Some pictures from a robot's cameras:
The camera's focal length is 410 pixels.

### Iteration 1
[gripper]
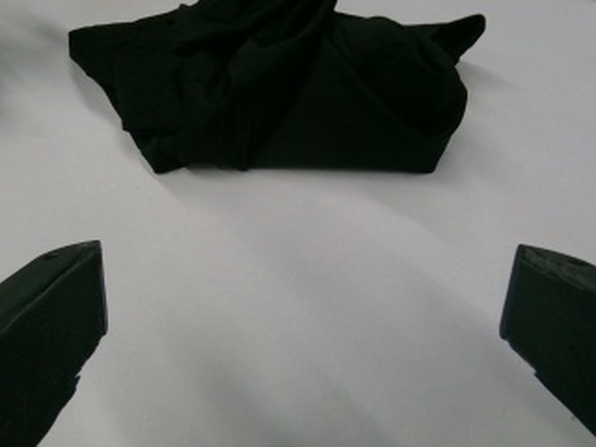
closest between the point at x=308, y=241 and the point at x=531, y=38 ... The point at x=308, y=241
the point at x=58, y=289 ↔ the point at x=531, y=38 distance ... 35 centimeters
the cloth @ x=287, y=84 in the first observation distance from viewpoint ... 20 centimeters

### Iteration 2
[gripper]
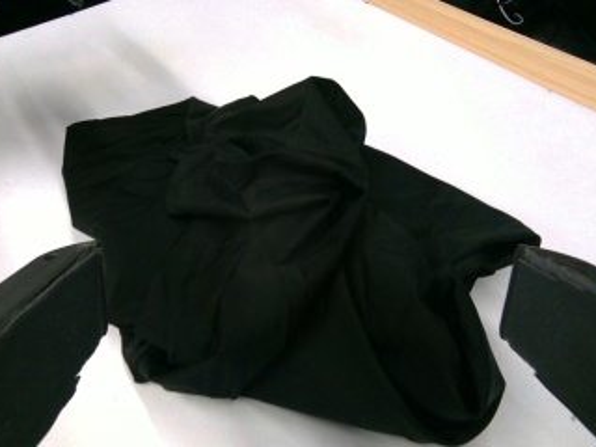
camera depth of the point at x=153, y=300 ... 19 centimeters
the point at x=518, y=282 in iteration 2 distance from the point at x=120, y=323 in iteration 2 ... 18 centimeters

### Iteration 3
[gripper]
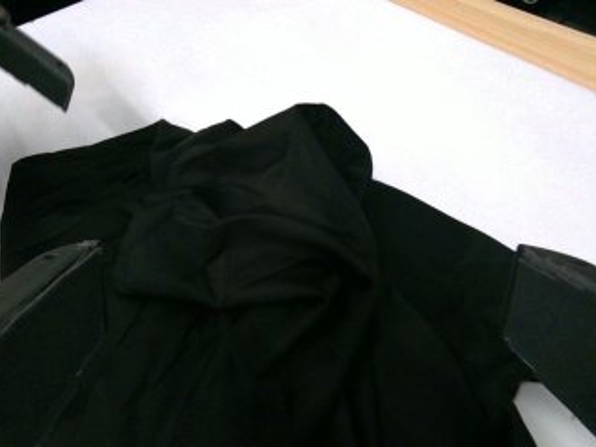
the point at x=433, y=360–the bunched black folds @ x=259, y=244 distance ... 7 centimeters
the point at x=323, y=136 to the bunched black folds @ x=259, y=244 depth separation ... 2 centimeters

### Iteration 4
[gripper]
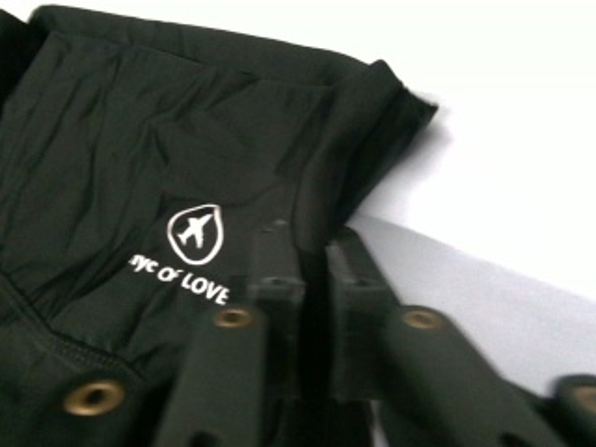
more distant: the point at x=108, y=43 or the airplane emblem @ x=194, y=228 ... The point at x=108, y=43

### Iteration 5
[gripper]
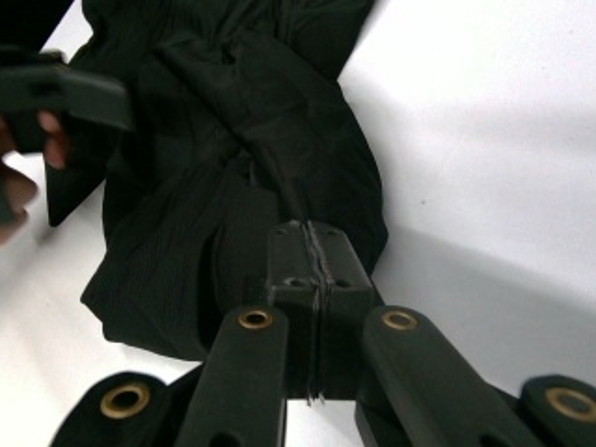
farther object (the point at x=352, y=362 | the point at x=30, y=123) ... The point at x=30, y=123
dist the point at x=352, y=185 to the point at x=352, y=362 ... 7 centimeters
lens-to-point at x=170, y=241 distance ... 19 centimeters
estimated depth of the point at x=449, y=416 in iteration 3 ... 12 centimeters
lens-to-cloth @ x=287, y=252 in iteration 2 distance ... 18 centimeters
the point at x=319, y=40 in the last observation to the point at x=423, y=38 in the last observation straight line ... 5 centimeters
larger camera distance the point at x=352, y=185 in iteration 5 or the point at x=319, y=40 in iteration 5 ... The point at x=319, y=40 in iteration 5
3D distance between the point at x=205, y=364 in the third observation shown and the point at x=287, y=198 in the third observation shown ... 7 centimeters
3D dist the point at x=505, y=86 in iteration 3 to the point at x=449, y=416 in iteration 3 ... 24 centimeters
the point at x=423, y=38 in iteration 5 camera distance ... 17 centimeters
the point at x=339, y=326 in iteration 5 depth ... 8 centimeters
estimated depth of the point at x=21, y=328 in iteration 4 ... 17 centimeters
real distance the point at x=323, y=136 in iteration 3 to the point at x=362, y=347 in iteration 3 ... 9 centimeters
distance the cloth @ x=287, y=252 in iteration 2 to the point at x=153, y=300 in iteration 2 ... 7 centimeters
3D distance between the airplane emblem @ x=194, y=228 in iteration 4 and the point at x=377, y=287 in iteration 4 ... 10 centimeters
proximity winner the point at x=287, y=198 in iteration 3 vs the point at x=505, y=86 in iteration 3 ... The point at x=287, y=198 in iteration 3
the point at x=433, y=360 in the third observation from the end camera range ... 13 centimeters
